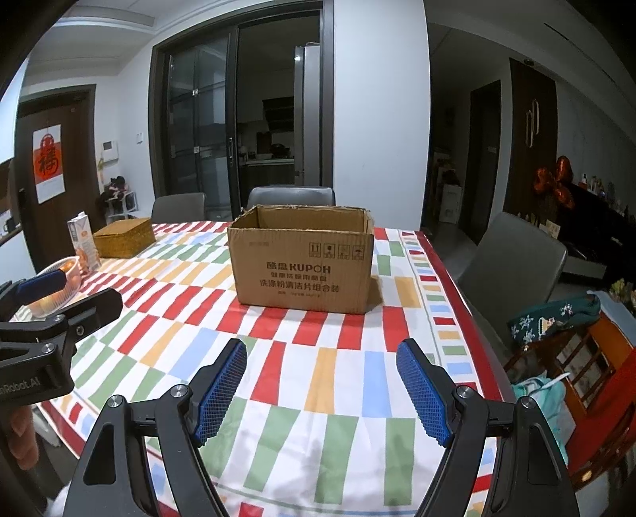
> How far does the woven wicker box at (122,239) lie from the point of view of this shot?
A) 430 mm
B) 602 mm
B
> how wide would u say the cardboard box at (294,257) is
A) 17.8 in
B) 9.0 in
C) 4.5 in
B
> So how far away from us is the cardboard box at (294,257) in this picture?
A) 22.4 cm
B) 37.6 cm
B
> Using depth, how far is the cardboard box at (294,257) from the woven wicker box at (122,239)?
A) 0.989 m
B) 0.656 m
B
